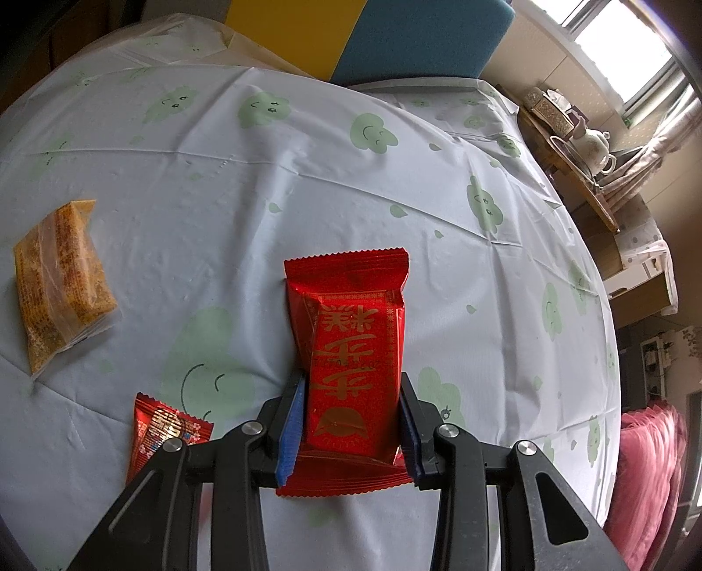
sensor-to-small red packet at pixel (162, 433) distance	8 cm
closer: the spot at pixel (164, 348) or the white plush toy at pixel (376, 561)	no white plush toy in this image
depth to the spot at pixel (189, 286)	12 cm
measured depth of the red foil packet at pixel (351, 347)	11 cm
